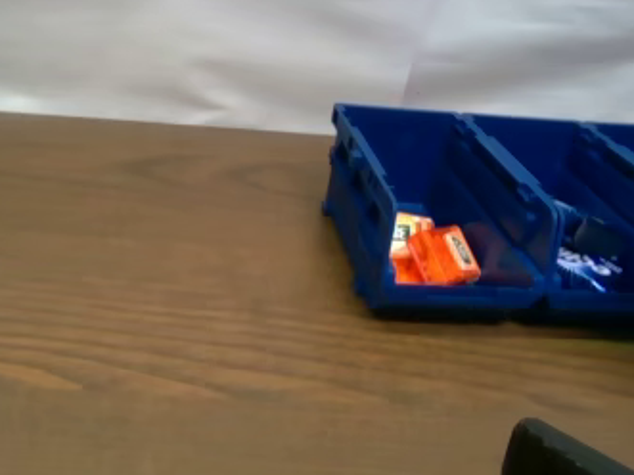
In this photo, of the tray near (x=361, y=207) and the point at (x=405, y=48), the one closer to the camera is the tray near (x=361, y=207).
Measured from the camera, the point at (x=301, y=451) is 30.8 centimeters away.
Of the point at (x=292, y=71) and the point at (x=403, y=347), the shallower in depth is the point at (x=403, y=347).
